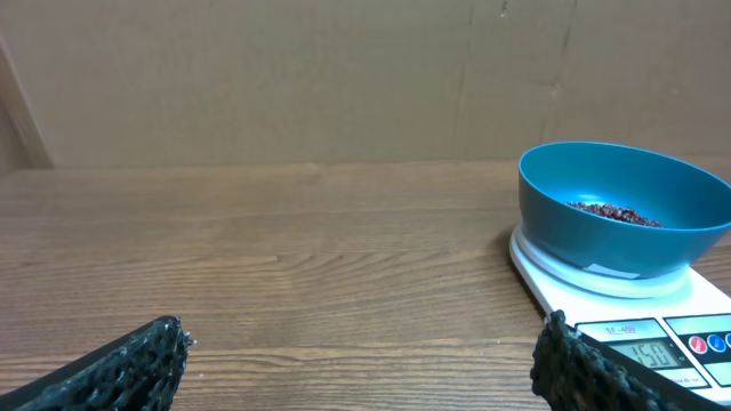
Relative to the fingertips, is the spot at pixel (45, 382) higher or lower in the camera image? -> Lower
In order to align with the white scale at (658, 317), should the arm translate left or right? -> Right
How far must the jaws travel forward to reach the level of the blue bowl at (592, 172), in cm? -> 30.6 cm
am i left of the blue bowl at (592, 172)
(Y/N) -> Y
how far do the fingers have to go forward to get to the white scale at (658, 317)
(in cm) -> 15.2 cm
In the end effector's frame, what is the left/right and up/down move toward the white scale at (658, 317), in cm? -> Right by 23.1 cm, down by 13.5 cm
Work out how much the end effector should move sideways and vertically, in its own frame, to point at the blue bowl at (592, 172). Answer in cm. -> Right by 24.4 cm, down by 7.1 cm
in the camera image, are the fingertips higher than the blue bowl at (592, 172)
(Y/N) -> N
